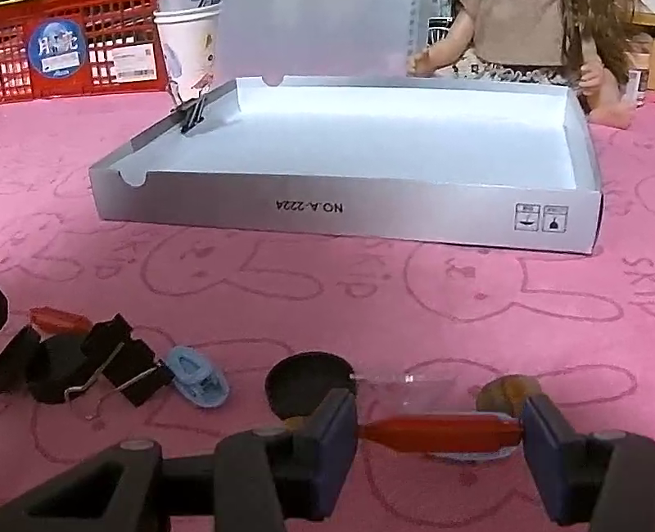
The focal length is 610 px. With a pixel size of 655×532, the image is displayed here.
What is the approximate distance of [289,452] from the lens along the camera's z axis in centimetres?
9.9

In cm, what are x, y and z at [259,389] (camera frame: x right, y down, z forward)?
(-2.7, 4.7, 23.0)

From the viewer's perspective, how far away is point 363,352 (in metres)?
0.245

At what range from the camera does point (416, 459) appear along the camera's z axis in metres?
0.193

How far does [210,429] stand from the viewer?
21.3 centimetres

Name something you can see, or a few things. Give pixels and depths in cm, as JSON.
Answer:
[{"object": "blue clip", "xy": [196, 376], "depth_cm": 22.0}, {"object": "doll", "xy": [531, 7], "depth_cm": 49.0}]

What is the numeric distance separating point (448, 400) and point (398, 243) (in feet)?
0.380

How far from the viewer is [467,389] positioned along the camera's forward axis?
0.220 meters

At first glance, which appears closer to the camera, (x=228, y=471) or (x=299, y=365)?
(x=228, y=471)

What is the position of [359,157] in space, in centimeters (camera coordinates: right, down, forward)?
(2.1, -7.6, 42.4)

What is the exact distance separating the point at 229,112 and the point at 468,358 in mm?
368

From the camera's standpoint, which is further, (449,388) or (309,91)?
(309,91)

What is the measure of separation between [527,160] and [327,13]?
28.1 centimetres

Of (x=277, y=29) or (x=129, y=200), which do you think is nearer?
(x=129, y=200)

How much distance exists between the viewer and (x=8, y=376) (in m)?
0.223

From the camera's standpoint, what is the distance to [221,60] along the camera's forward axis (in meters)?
0.603

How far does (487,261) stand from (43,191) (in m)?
0.330

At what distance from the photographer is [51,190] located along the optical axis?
0.427 metres
